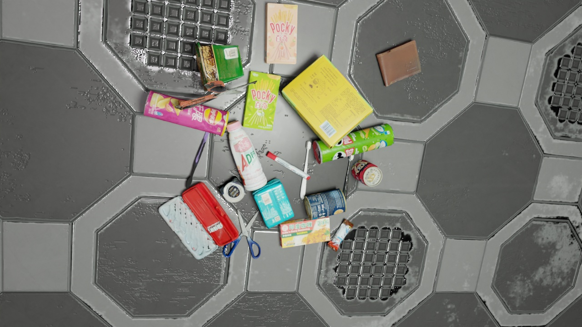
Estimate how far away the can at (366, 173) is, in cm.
125.0
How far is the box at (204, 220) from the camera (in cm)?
119.8
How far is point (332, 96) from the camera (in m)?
1.120
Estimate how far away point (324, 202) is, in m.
1.213
